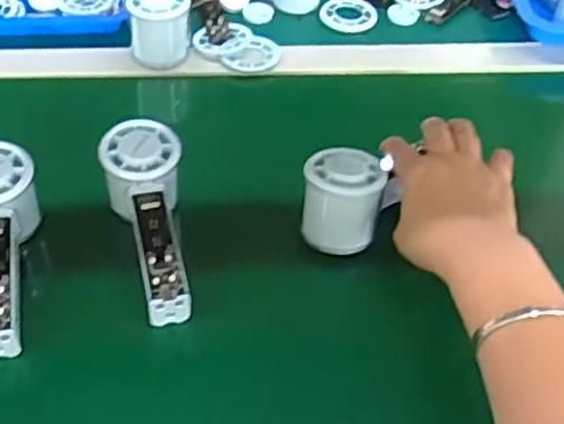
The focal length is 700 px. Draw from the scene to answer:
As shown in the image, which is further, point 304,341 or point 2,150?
point 304,341

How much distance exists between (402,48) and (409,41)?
0.038ft

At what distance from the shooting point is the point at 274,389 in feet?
1.82

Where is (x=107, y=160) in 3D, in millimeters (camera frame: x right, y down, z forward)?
(-126, -37, 499)

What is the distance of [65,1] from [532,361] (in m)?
0.57

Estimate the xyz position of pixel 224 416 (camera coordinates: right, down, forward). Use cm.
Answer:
(-4.7, 16.5, 55.8)

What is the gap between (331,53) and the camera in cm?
70.8

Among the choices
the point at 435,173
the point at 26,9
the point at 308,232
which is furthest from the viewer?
the point at 26,9

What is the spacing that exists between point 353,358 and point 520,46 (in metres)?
0.39

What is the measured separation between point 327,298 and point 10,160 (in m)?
0.26

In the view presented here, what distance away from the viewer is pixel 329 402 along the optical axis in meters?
0.54

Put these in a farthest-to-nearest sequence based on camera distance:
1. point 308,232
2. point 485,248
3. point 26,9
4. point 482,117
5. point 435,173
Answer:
point 482,117 > point 26,9 > point 308,232 > point 435,173 > point 485,248

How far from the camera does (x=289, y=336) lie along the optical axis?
1.825ft

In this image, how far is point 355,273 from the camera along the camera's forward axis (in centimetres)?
53.8

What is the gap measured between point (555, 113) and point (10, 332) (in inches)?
26.05

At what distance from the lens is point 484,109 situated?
830mm

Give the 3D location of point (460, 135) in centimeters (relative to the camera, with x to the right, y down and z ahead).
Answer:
(12.8, -5.5, 51.8)

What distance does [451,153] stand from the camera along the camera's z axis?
1.657 feet

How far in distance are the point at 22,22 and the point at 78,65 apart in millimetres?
77

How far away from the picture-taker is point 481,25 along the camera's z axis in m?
0.74

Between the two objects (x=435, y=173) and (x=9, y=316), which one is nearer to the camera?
(x=9, y=316)

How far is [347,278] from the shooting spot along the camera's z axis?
0.54 meters

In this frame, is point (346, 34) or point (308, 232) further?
point (346, 34)
